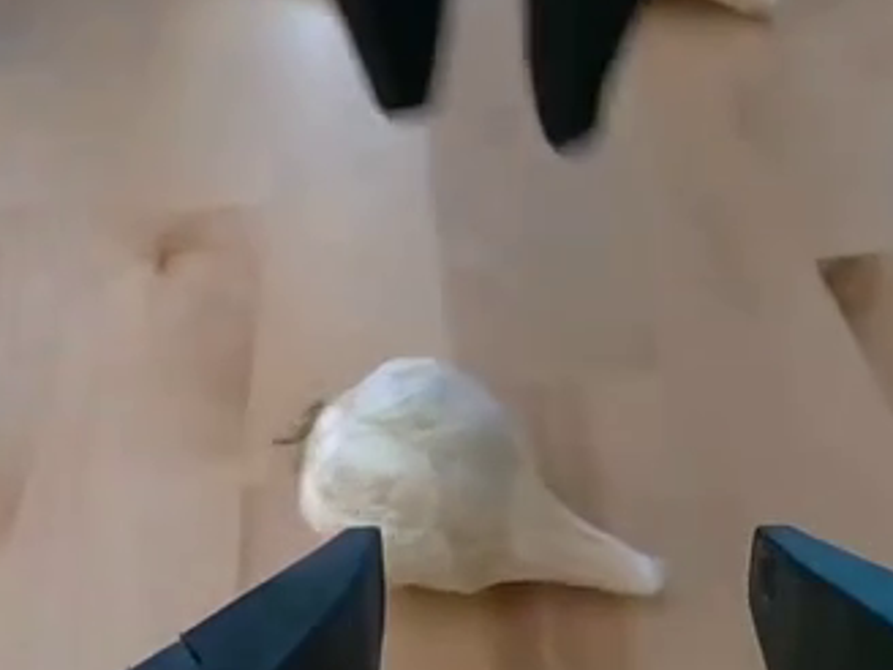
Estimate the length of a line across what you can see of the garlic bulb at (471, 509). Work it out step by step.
Physical span ≈ 3.4 cm
Edge pixels: (395, 585), (533, 449)
Span in pixels = sqrt((533 - 395)^2 + (585 - 449)^2) = 194 px
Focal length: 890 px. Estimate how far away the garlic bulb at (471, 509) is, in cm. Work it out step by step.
Depth = focal length * physical span / span in pixels = 890 * 3.4 / 194 = 15.6 cm
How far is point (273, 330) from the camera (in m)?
0.213
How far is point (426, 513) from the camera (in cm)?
14.6
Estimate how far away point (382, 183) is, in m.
0.250
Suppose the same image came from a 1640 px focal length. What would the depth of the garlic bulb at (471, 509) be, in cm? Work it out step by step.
Depth = focal length * physical span / span in pixels = 1640 * 3.4 / 194 = 28.7 cm
